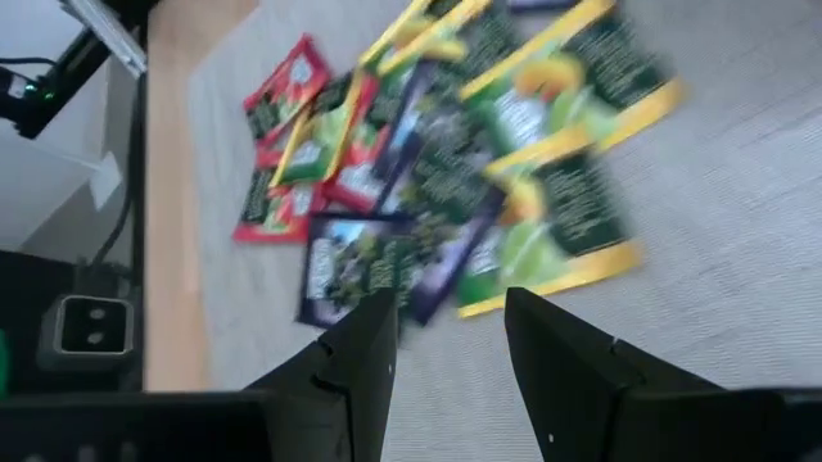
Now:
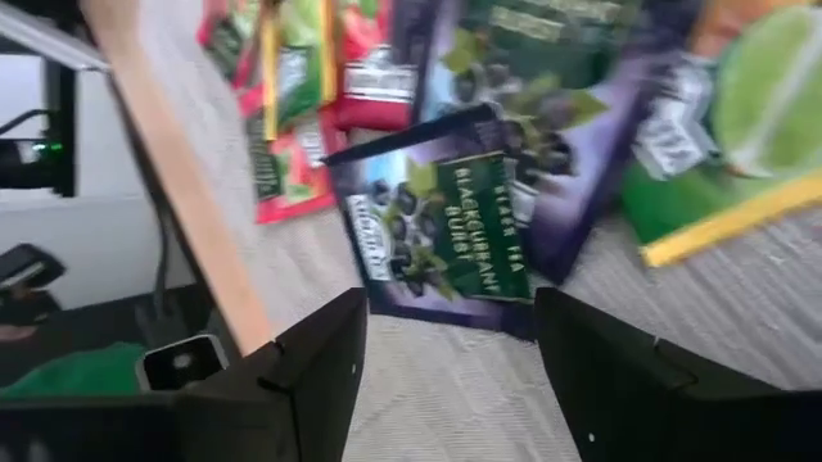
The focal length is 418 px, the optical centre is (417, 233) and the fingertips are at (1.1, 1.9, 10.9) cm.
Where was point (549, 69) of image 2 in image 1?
[444, 211]
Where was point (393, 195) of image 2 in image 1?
[346, 246]
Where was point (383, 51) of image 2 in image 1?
[369, 168]
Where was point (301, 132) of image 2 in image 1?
[299, 190]
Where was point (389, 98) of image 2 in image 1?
[364, 193]
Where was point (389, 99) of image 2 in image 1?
[364, 194]
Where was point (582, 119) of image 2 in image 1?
[452, 238]
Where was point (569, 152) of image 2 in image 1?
[444, 252]
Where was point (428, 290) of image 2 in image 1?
[342, 310]
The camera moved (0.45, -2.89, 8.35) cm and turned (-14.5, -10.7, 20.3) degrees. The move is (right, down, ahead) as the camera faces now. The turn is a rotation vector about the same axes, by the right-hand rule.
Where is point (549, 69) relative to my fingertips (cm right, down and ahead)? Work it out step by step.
Same point in image 1: (444, 211)
Lens distortion: small
Without the rotation = (444, 211) rotated by (14.5, 10.7, -20.3) degrees = (497, 77)
Shift in x = 497 - 549 = -52 px
Pixels from centre = 497 - 417 = 80 px
Depth = (focal length * move right - pixels from centre * move ahead) / shift = (418 * 0.45 - 80 * 8.35) / (-52) = (188.1 - 668) / (-52) = -479.9 / (-52) = 9.2 cm
Right of the camera = (x - centre x) * depth / focal length = (549 - 417) * 9.2 / 418 = 2.9 cm
Down from the camera = (y - centre y) * depth / focal length = (69 - 233) * 9.2 / 418 = -3.6 cm
Offset = (right, down, depth) - fingertips = (2.9, -3.6, 9.2) - (1.1, 1.9, 10.9) = (1.8, -5.5, -1.7) cm
Is that point where the fingertips would close? no
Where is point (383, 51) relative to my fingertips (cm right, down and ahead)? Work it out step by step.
Same point in image 1: (369, 168)
Lens distortion: small
Without the rotation = (369, 168) rotated by (14.5, 10.7, -20.3) degrees = (405, 64)
Shift in x = 405 - 383 = 22 px
Pixels from centre = 405 - 417 = -12 px
Depth = (focal length * move right - pixels from centre * move ahead) / shift = (418 * 0.45 - (-12) * 8.35) / 22 = (188.1 - (-100.2)) / 22 = 288.3 / 22 = 13.1 cm
Right of the camera = (x - centre x) * depth / focal length = (383 - 417) * 13.1 / 418 = -1.1 cm
Down from the camera = (y - centre y) * depth / focal length = (51 - 233) * 13.1 / 418 = -5.7 cm
Offset = (right, down, depth) - fingertips = (-1.1, -5.7, 13.1) - (1.1, 1.9, 10.9) = (-2.2, -7.6, 2.2) cm
Is that point where the fingertips would close? no
